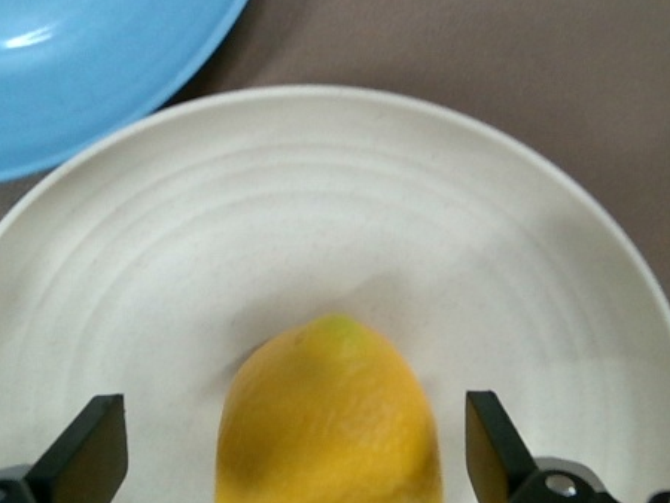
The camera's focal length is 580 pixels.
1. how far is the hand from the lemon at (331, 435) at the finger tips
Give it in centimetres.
Something like 3 cm.
